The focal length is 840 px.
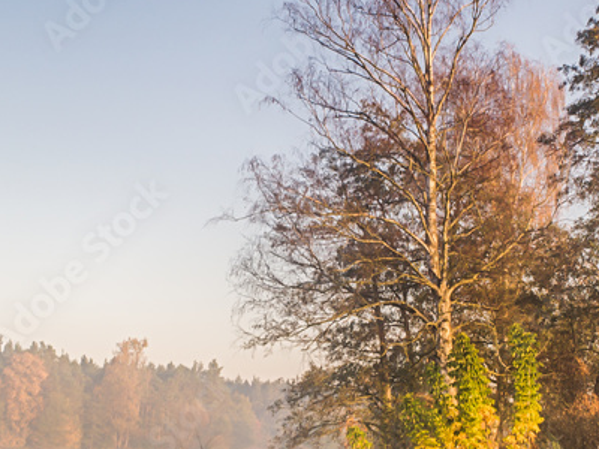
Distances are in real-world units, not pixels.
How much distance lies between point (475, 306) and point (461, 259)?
1.48m

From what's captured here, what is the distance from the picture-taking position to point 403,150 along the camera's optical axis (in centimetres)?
1702

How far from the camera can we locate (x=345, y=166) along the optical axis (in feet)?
66.9

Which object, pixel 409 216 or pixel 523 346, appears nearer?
pixel 523 346

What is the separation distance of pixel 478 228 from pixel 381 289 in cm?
249

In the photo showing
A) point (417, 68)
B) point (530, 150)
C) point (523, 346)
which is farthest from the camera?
point (530, 150)

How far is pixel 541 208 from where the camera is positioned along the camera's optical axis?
931 inches

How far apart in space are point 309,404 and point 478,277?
17.8 ft

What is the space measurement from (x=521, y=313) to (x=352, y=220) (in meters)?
4.81

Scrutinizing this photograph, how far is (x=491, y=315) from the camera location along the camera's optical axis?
18.1 meters

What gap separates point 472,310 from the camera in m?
18.3

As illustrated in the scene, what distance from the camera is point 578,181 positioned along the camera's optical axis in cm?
2107

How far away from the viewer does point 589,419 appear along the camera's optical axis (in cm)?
1899

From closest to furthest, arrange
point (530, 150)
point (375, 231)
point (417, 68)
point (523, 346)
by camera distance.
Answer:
point (523, 346), point (417, 68), point (375, 231), point (530, 150)

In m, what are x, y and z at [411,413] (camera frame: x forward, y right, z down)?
(13.11, 1.70, 2.93)

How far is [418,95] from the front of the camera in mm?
17101

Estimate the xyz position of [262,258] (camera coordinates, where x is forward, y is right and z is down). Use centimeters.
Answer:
(1926, -86, 78)

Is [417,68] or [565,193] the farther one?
[565,193]

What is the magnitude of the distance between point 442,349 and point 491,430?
2332 mm

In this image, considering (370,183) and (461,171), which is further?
(370,183)

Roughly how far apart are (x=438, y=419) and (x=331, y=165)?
29.4 feet

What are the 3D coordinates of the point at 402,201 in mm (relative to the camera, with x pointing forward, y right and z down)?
(20456, 2398, -531)

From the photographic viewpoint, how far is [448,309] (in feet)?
51.2
